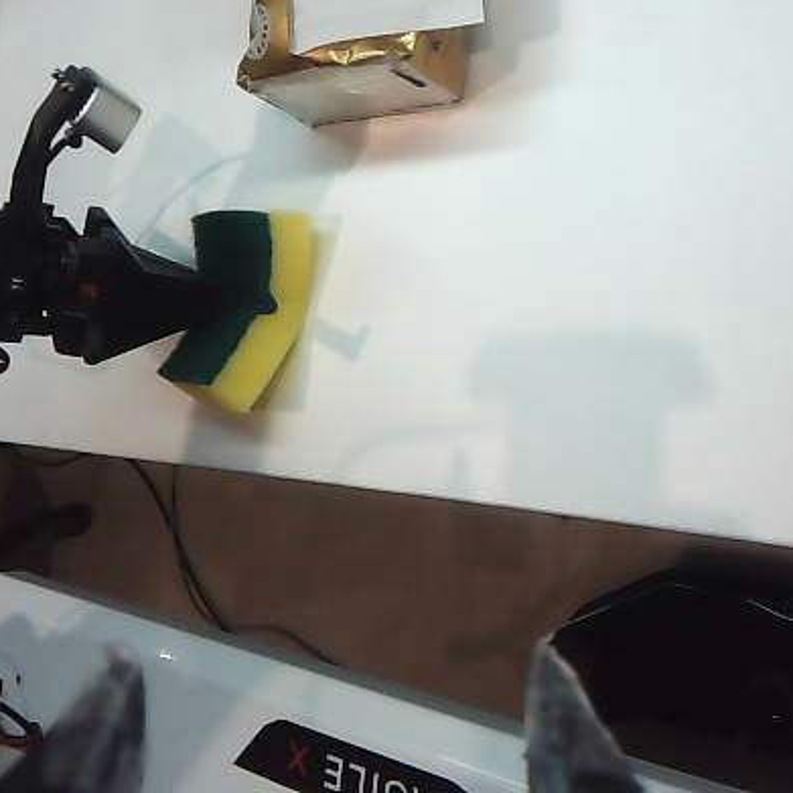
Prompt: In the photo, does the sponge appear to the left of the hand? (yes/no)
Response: Yes

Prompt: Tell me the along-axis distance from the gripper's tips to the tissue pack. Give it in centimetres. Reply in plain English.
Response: Around 32.5 cm forward.

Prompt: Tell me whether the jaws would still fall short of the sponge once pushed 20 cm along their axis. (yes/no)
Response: Yes

